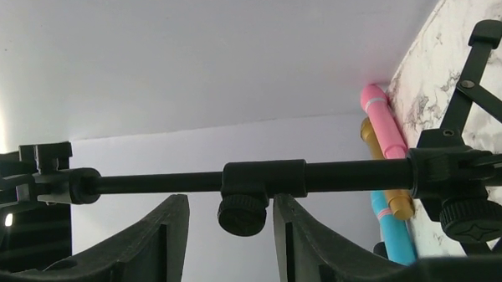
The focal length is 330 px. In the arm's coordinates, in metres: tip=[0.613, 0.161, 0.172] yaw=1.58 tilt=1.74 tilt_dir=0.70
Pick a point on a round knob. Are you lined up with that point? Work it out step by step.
Round knob: pixel (241, 215)
Going straight down, the gripper lands at: (231, 200)
Error right in the picture ≈ -0.002 m
Error up in the picture ≈ 0.006 m (as if seen from straight overhead; perspective puts the point's pixel below the landing spot)
Picture right, in the arm's axes = (cos(yaw), sin(yaw)) = (cos(1.58), sin(1.58)) = (-0.009, 1.000)
Picture up, in the arm's axes = (-sin(yaw), cos(yaw)) = (-1.000, -0.009)
Move = error right × picture right + error up × picture up = -0.002 × (-0.009, 1.000) + 0.006 × (-1.000, -0.009) = (-0.006, -0.002) m
Target = tip + move = (0.613, 0.161) + (-0.006, -0.002) = (0.607, 0.159) m
Distance to move = √((-0.006)² + (-0.002)²) = 0.006 m
Lined up (within 0.02 m)? 0.006 < 0.02, so yes
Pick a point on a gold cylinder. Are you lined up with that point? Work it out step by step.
Gold cylinder: pixel (399, 200)
Going straight down, the gripper lands at: (231, 200)
Error right in the picture ≈ 0.337 m
Error up in the picture ≈ 0.043 m
Picture right, in the arm's axes = (cos(yaw), sin(yaw)) = (cos(1.58), sin(1.58)) = (-0.009, 1.000)
Picture up, in the arm's axes = (-sin(yaw), cos(yaw)) = (-1.000, -0.009)
Move = error right × picture right + error up × picture up = 0.337 × (-0.009, 1.000) + 0.043 × (-1.000, -0.009) = (-0.046, 0.337) m
Target = tip + move = (0.613, 0.161) + (-0.046, 0.337) = (0.567, 0.498) m
Distance to move = √((-0.046)² + 0.337²) = 0.340 m
Lined up (within 0.02 m)? 0.340 ≥ 0.02, so no
